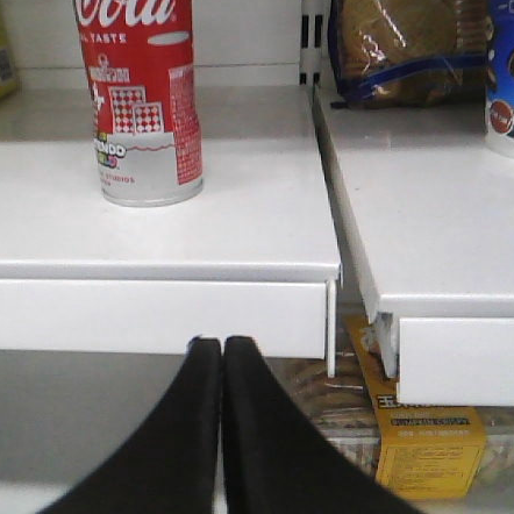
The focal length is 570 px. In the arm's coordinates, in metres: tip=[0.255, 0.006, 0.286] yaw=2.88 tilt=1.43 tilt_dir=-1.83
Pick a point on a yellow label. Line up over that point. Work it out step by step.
Yellow label: at (432, 444)
Spot straight below the gripper: (223, 470)
Offset right in the image ≈ 0.147 m
Offset up in the image ≈ 0.196 m
Image right, in the arm's axes = (cos(yaw), sin(yaw)) = (cos(2.88), sin(2.88)) = (-0.966, 0.259)
Image up, in the arm's axes = (-sin(yaw), cos(yaw)) = (-0.259, -0.966)
Move = offset right × image right + offset up × image up = 0.147 × (-0.966, 0.259) + 0.196 × (-0.259, -0.966) = (-0.193, -0.151) m
Goal = tip + move = (0.255, 0.006) + (-0.193, -0.151) = (0.062, -0.145) m
Length of the move = √((-0.193)² + (-0.151)²) = 0.245 m
Lined up to begin with (within 0.02 m)? 0.245 ≥ 0.02, so no
